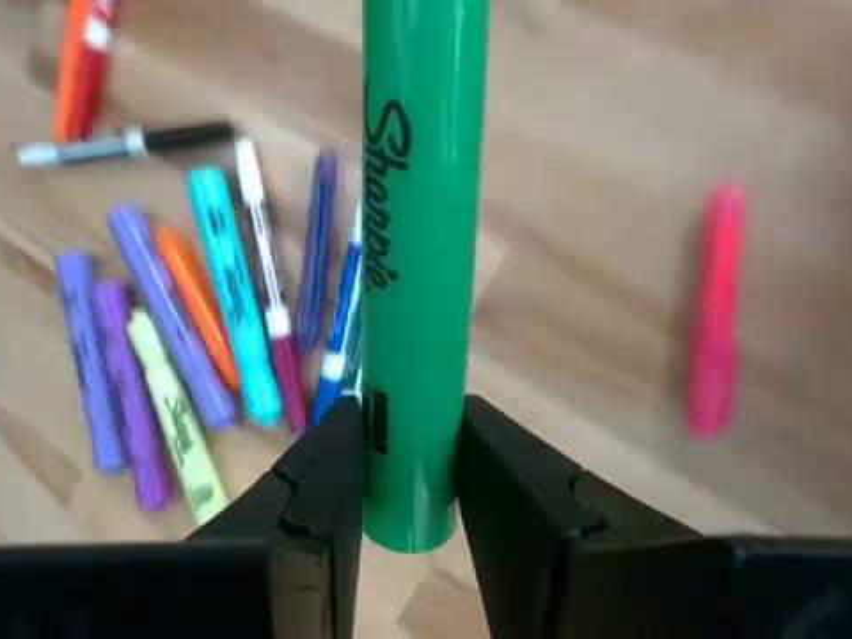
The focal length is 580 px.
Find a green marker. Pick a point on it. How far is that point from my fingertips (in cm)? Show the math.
Where the fingertips would meet: at (413, 419), depth ≈ 10.9 cm
Green marker: at (414, 267), depth ≈ 8.2 cm
Forward = object depth - fingertip depth = 8.2 - 10.9 = -2.7 cm
Right of the fingertips ≈ -0.3 cm
Down from the fingertips ≈ -2.6 cm
Total distance = sqrt(forward^2 + right^2 + down^2) = sqrt((-2.7)^2 + (-0.3)^2 + (-2.6)^2) = 3.8 cm
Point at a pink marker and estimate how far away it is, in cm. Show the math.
Pixel: (714, 306)
Edges: (706, 439), (724, 181)
Apparent size = sqrt((724 - 706)^2 + (439 - 181)^2) = 259 px
True size ≈ 9.4 cm
Distance from the camera = focal length * true size / apparent size = 580 * 9.4 / 259 = 21.1 cm
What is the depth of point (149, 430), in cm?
29.7
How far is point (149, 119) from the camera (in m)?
0.290
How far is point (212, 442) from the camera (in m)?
0.297
